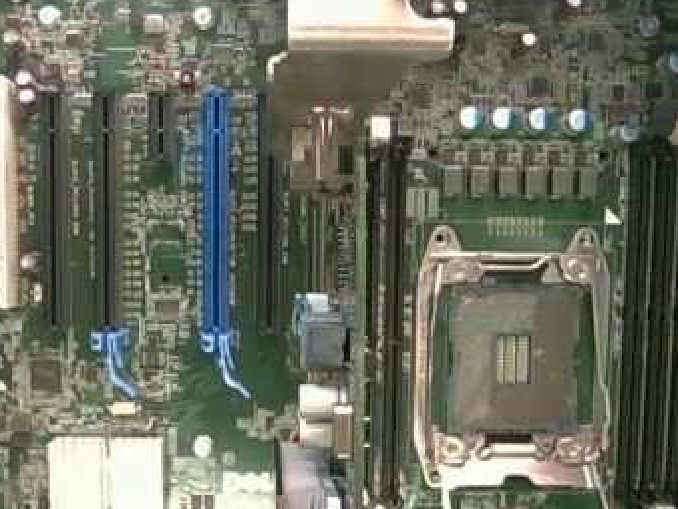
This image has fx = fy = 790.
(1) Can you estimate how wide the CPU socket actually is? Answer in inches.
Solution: Somewhere near 3.0 in.
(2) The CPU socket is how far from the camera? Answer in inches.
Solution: The camera is 12.0 in from the CPU socket.
